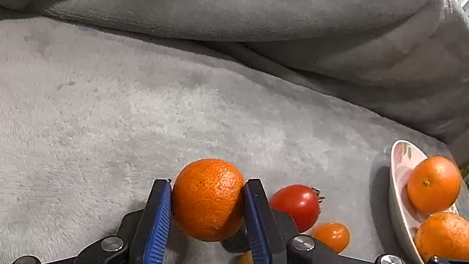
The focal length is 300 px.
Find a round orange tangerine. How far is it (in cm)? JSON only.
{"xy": [208, 199], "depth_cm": 11.4}
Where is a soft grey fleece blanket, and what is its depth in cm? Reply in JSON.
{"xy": [128, 100], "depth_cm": 17.6}
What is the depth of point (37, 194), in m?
0.116
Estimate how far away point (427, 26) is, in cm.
24.5
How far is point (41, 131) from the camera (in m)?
0.136
